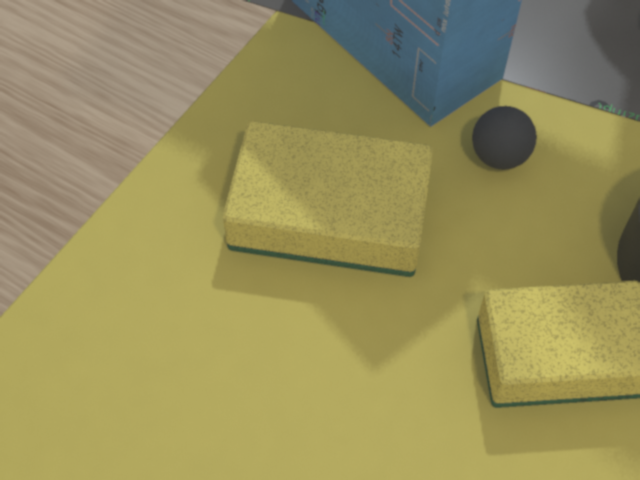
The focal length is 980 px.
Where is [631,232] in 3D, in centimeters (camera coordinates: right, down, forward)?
(17.8, -0.4, 55.8)

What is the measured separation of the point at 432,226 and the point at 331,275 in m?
0.07

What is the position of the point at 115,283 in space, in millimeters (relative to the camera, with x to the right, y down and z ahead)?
(-121, 26, 577)

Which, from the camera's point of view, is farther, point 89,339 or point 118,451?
point 89,339

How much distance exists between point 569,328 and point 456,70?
0.590ft

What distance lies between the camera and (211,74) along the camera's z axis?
1.54m

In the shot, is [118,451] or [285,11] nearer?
[118,451]

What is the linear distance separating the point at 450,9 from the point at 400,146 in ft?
0.28

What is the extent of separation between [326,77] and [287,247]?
0.481ft

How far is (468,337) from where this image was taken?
558mm

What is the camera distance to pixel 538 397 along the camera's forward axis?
0.53 meters

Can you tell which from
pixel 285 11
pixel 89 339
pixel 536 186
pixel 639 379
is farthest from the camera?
pixel 285 11

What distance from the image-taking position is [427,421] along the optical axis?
1.745ft

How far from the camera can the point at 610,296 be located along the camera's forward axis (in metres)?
0.53

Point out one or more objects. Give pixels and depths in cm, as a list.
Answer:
- ball [504,137]: 59.0 cm

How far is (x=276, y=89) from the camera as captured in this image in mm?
656

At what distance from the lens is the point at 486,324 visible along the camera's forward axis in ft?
1.76

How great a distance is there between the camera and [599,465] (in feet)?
1.70
